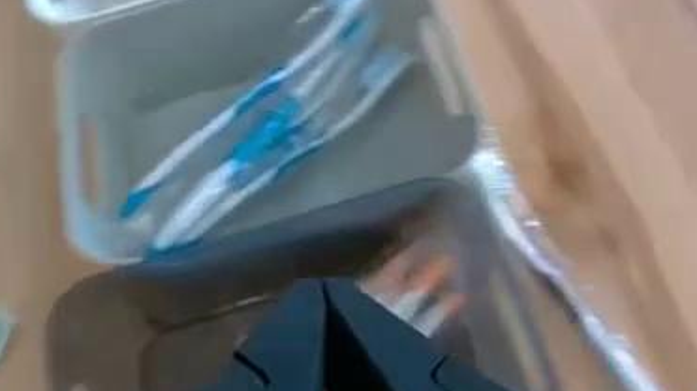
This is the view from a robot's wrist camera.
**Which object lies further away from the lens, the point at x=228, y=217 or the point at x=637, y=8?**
point at x=637, y=8

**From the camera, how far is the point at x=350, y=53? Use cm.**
33.8

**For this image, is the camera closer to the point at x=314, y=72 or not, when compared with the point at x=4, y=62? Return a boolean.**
true

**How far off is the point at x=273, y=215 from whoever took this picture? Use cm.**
34.4

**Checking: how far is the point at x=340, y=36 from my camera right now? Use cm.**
32.4

